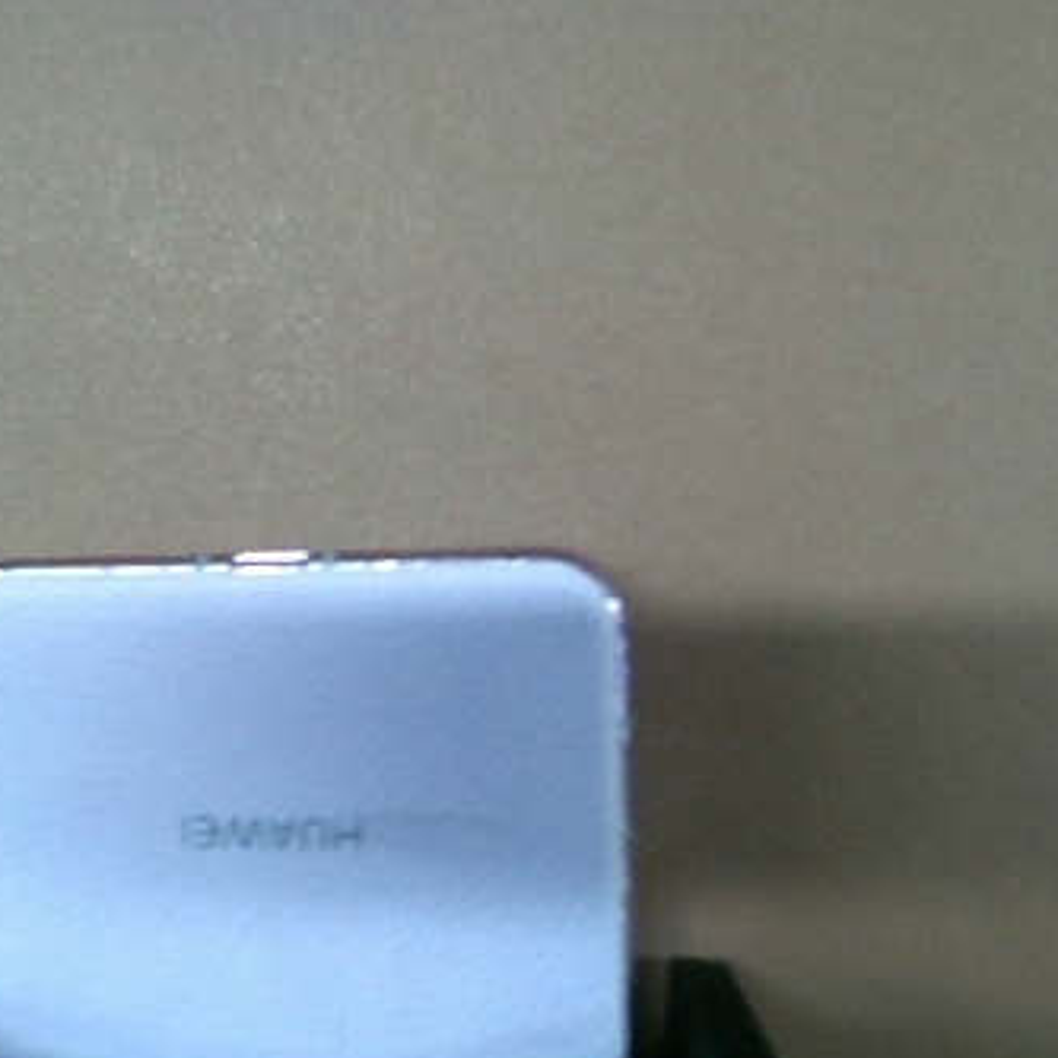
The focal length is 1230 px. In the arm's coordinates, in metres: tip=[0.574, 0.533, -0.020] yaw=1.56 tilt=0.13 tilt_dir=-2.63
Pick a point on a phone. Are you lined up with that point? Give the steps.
Phone: pixel (287, 897)
Where the gripper would land: (336, 999)
Gap right in the image ≈ -0.001 m
Gap up in the image ≈ 0.023 m
Image right, in the arm's axes = (cos(yaw), sin(yaw)) = (cos(1.56), sin(1.56)) = (0.011, 1.000)
Image up, in the arm's axes = (-sin(yaw), cos(yaw)) = (-1.000, 0.011)
Move = gap right · image right + gap up · image up = -0.001 · (0.011, 1.000) + 0.023 · (-1.000, 0.011) = (-0.023, -0.001) m
New position = tip + move = (0.574, 0.533) + (-0.023, -0.001) = (0.551, 0.532) m
Distance to move = √((-0.023)² + (-0.001)²) = 0.023 m
Lined up (within 0.02 m)? 0.023 ≥ 0.02, so no
